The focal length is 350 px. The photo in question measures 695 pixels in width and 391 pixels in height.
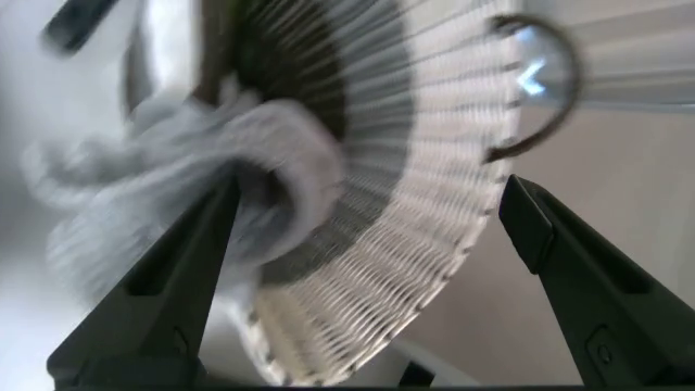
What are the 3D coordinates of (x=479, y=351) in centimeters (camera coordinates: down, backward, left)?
(35.7, -81.4, -31.2)

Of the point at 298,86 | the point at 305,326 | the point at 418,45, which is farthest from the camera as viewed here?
the point at 298,86

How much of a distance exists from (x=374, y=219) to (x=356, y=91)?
212 millimetres

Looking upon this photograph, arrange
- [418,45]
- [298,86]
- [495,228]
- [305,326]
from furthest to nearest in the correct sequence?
[495,228] → [298,86] → [418,45] → [305,326]

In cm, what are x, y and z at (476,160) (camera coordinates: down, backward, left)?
(-4.0, -38.1, -14.2)

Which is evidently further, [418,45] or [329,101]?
[329,101]

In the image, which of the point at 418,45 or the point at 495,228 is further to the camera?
the point at 495,228

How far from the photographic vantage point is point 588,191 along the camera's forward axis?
0.820 meters

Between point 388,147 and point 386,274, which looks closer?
point 386,274

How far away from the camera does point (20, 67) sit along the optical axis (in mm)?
465

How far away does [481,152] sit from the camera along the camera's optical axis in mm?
377

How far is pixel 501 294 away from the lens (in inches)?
32.96

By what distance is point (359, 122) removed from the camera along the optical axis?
0.547 meters

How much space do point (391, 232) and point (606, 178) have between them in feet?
2.207

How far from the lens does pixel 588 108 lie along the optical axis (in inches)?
36.28

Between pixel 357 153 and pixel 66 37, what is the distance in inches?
16.88

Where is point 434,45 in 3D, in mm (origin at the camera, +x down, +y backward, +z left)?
(-180, -416, -107)

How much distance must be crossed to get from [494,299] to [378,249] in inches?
21.90

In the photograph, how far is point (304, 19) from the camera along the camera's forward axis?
0.563m

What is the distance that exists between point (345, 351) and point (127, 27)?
55.3 cm

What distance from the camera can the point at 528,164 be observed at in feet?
3.063

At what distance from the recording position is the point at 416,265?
0.377 m

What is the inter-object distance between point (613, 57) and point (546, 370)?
0.976 metres
